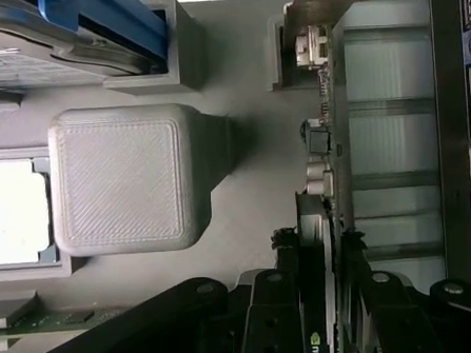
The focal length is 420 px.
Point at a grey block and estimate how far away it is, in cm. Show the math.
Pixel: (137, 170)
Edges: (137, 107), (145, 251)
Span in the image = sqrt((145 - 137)^2 + (251 - 107)^2) = 144 px
Actual span: about 2.8 cm
Depth = focal length * actual span / span in the image = 420 * 2.8 / 144 = 8.2 cm
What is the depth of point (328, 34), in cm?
14.4
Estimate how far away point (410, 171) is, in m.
0.23
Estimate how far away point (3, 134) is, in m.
0.21
